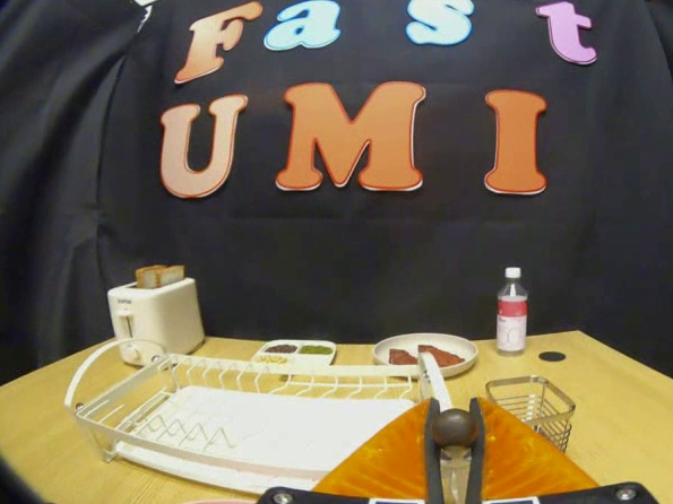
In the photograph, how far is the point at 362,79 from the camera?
0.808 meters

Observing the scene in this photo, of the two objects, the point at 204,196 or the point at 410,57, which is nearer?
the point at 410,57

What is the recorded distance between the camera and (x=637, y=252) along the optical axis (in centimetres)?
68.2

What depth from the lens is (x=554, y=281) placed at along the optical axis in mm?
750

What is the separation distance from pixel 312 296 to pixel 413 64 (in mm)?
676

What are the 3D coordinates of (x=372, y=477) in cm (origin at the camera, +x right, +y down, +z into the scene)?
(0.4, 6.9, 8.3)

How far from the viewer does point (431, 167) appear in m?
0.786

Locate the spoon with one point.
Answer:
(434, 387)

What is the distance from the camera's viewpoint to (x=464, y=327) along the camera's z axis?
31.22 inches

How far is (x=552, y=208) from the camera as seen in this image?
2.428 ft

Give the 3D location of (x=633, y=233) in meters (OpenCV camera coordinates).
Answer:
(0.706, -0.053, 0.682)

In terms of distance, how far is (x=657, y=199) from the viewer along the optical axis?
65.4 cm

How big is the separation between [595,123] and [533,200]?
30.1cm

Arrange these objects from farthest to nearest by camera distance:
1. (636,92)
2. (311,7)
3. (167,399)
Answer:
(311,7)
(636,92)
(167,399)

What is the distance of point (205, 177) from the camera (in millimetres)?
895

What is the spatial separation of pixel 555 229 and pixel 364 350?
53.8 cm

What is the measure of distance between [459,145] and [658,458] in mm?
775

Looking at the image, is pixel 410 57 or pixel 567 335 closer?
pixel 567 335
